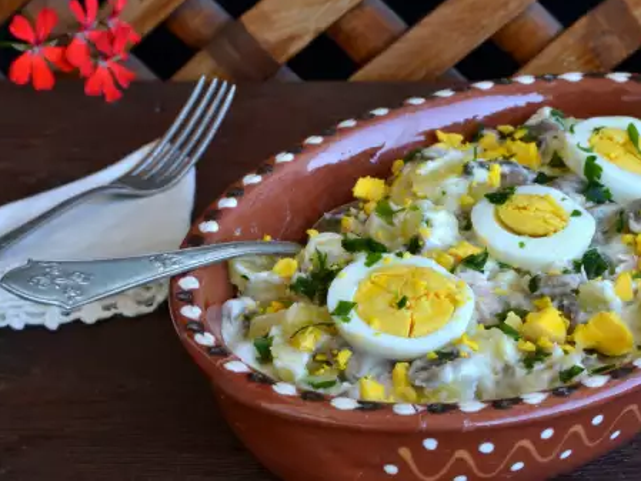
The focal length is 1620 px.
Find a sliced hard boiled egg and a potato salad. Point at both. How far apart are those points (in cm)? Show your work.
Sliced hard boiled egg: at (400, 306), depth ≈ 59.0 cm
Potato salad: at (497, 266), depth ≈ 63.2 cm
Offset in the image plane ≈ 4.0 cm
Depth offset = 63.2 − 59.0 = 4.2 cm
Total distance = √(offset in the image plane² + depth offset²) = √(4.0² + 4.2²) = 5.8 cm
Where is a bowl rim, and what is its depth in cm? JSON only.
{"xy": [533, 401], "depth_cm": 53.7}
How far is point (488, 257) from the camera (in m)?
0.633
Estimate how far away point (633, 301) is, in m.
0.621
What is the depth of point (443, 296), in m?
0.596
